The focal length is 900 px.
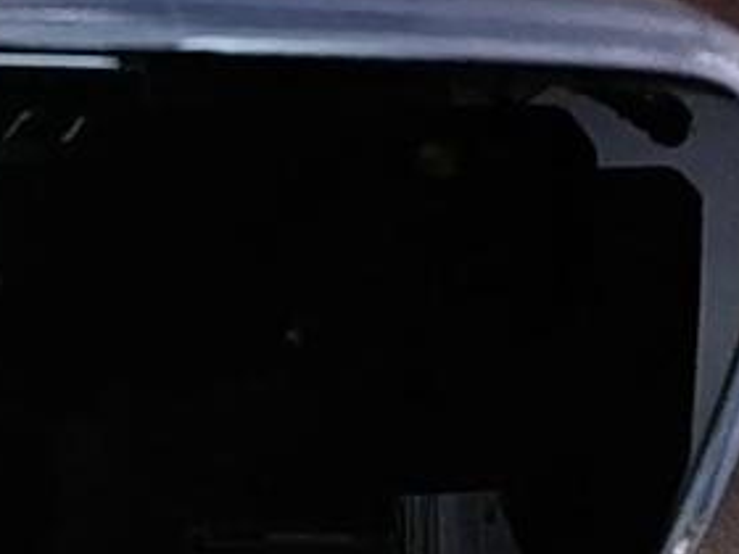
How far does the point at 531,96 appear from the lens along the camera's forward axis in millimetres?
84

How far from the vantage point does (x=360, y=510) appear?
0.311 feet

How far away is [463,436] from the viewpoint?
9.4 centimetres

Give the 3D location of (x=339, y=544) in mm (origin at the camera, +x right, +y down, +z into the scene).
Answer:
(-3, 30, 96)

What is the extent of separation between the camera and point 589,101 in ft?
0.28

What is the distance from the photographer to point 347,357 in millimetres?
89

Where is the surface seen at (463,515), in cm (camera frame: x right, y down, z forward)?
(1.1, 2.6, 9.7)

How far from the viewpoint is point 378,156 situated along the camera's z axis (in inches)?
3.27

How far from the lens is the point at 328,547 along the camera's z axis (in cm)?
9.6

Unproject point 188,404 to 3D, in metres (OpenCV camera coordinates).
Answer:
(-0.018, 0.013, 0.087)

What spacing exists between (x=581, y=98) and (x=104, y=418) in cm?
5.7

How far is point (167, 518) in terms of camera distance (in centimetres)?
9.1

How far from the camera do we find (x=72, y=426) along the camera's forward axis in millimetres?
86
